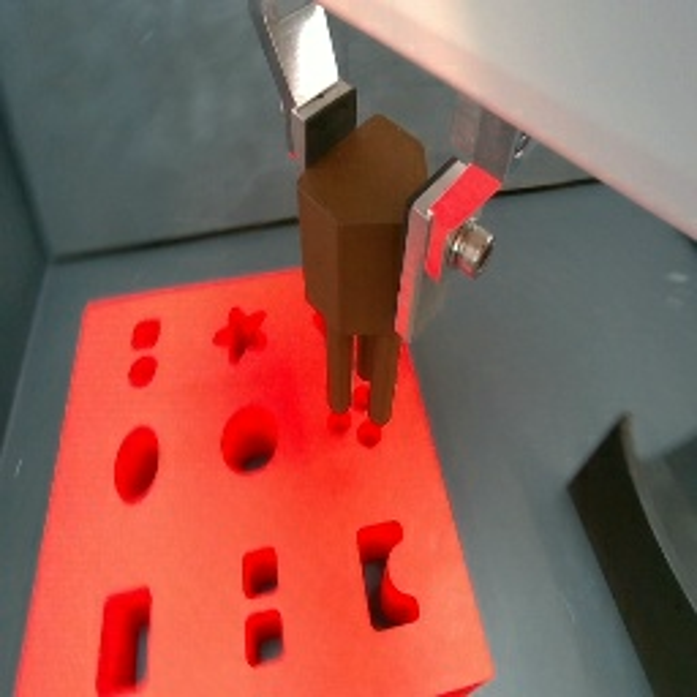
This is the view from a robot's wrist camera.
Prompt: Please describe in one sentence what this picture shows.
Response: A robotic gripper holds a brown, three-pronged piece over a red board with variously shaped holes, which rests on a grey surface.

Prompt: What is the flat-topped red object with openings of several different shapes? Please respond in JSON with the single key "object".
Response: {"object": "board with shaped holes"}

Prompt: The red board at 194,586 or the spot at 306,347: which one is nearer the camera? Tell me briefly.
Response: The red board at 194,586 is nearer the lens.

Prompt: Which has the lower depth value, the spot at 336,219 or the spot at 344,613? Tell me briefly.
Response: The nearer one is the spot at 336,219.

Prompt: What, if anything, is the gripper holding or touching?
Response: The gripper is holding a brown block with three prongs at its lower end.

